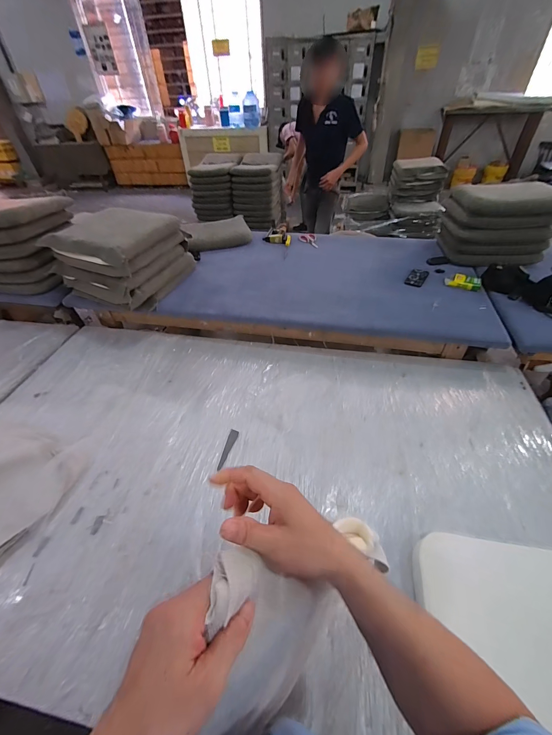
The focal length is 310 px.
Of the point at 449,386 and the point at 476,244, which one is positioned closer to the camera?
the point at 449,386

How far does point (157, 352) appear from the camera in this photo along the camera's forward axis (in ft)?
4.550

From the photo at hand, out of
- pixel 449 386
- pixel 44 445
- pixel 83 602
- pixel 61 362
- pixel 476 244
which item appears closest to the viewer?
pixel 83 602

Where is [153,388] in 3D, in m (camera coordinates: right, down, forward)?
(-0.500, 0.085, 1.254)

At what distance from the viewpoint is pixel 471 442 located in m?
1.013

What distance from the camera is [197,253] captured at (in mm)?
1785

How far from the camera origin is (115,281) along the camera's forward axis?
1281 millimetres

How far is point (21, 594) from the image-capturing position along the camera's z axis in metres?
0.760

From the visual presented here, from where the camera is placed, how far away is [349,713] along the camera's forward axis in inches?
23.45

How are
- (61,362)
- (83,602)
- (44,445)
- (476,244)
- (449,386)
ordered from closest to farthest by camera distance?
(83,602), (44,445), (449,386), (61,362), (476,244)

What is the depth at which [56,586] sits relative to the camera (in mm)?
763

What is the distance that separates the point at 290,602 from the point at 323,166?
2.531m

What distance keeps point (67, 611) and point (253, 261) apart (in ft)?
5.277

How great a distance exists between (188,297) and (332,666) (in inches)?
55.26

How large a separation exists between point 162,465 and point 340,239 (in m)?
1.625

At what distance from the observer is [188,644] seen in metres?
0.250

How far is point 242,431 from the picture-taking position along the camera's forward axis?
3.537ft

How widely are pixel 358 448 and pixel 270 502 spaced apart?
73.4 cm

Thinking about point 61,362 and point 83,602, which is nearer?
point 83,602

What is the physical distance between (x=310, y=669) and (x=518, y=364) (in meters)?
1.252

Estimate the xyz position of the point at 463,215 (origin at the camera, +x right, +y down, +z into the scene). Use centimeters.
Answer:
(91.3, -74.0, 149.8)

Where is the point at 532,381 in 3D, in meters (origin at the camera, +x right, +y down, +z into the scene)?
(1.046, 0.055, 1.252)
